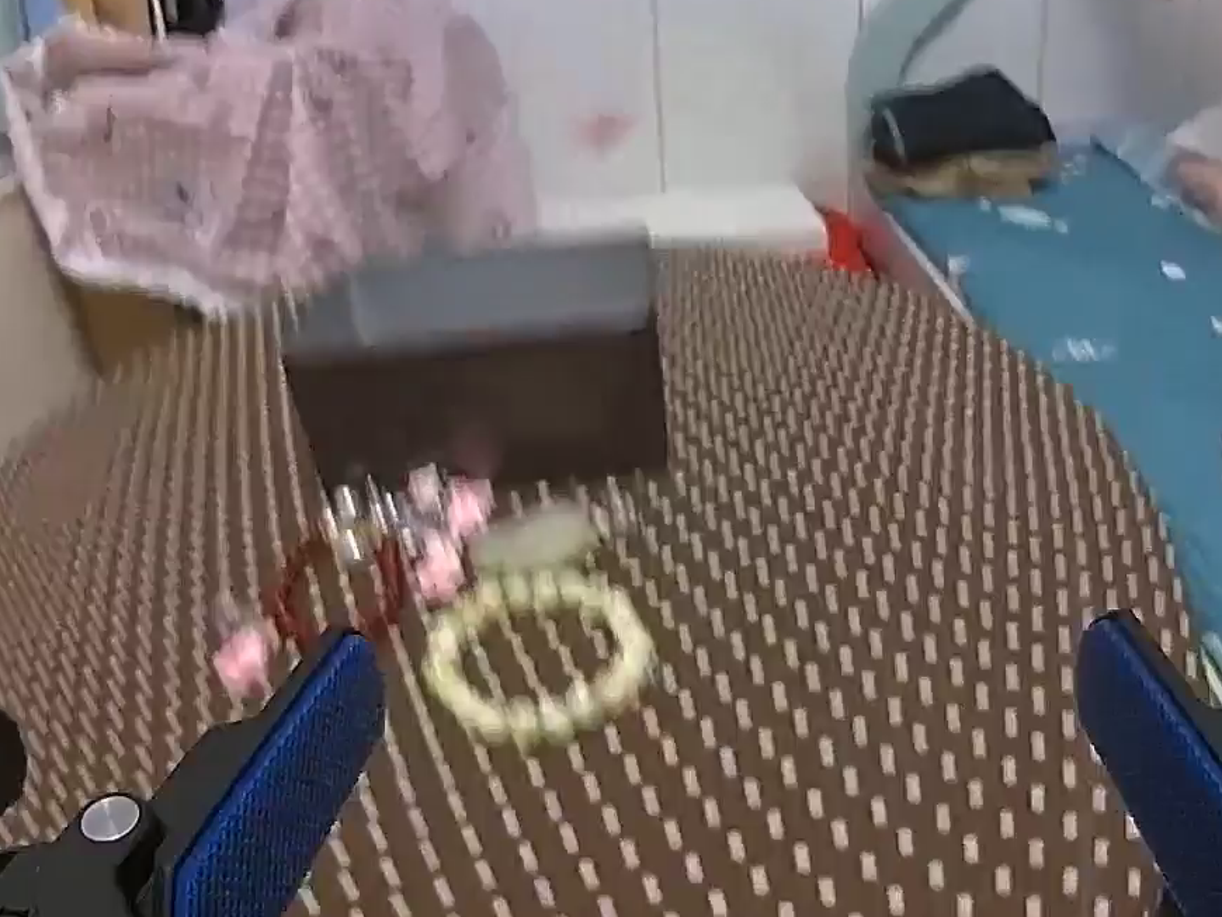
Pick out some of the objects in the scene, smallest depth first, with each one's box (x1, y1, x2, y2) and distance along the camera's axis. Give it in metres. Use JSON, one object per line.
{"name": "pale yellow beaded bracelet", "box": [423, 570, 655, 748], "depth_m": 0.288}
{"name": "pink hair clip", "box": [212, 594, 277, 711], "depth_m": 0.300}
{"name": "dark red bracelet", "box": [263, 531, 407, 652], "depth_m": 0.328}
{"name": "pink hair clip", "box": [412, 534, 466, 605], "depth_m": 0.353}

